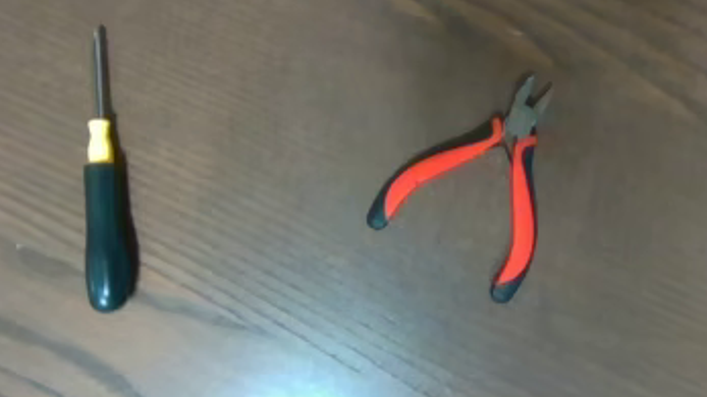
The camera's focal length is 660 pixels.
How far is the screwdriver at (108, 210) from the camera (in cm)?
35.5
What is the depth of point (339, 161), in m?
0.34
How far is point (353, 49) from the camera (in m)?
0.34
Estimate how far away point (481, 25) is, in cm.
33.6
